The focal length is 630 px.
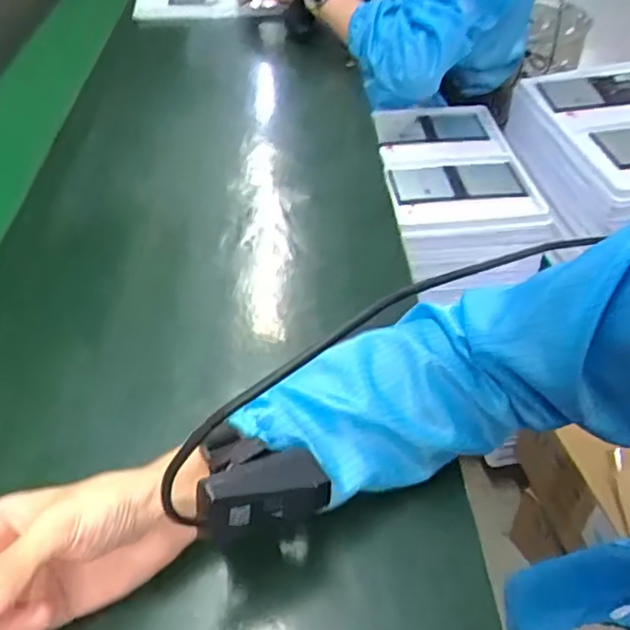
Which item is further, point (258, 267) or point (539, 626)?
point (539, 626)

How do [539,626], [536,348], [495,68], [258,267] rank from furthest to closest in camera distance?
[495,68] > [539,626] > [258,267] > [536,348]

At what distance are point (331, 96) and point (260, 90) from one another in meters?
0.27

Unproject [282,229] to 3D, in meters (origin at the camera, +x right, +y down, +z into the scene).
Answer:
(-0.033, -0.086, 0.627)

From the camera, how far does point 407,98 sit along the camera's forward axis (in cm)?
100.2

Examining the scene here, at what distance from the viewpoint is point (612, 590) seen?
563 mm

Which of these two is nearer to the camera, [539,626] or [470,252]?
[539,626]

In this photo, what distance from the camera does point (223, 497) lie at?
0.31 metres

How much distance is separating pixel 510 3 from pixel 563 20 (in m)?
0.90

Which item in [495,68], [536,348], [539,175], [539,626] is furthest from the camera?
[495,68]

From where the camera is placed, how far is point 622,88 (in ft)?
3.12

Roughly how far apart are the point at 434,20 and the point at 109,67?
59.3cm

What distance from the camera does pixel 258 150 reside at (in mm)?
736

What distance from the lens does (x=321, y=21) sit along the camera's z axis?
95.8 cm

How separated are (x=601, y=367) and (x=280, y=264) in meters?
0.32

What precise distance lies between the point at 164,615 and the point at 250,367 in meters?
0.25

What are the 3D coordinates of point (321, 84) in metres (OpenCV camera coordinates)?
(0.010, -0.331, 0.898)

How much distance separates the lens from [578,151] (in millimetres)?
853

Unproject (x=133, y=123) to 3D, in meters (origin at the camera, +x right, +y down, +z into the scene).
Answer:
(-0.336, -0.355, 1.159)

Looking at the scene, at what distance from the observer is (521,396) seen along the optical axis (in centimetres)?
39.2

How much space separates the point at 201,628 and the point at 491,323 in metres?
0.25

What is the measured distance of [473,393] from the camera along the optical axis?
40.3 centimetres

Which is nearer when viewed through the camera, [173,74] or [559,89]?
[559,89]
